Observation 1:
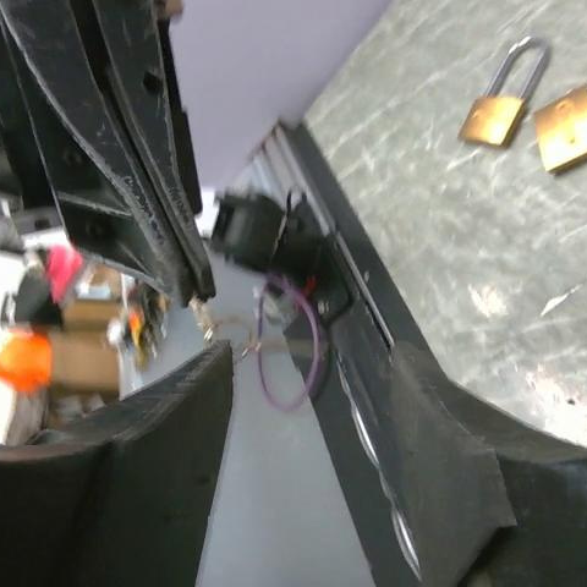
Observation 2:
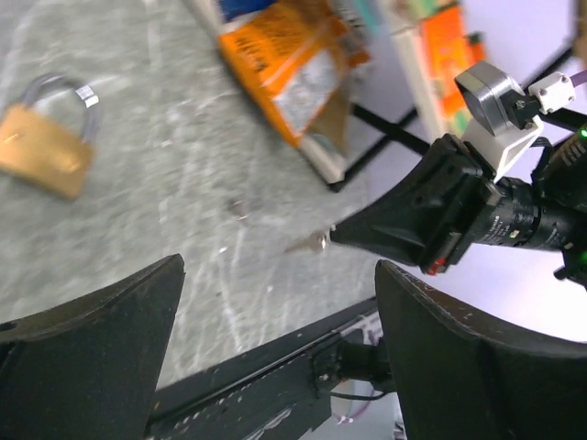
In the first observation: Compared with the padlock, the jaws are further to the left in the image.
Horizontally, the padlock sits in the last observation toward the left.
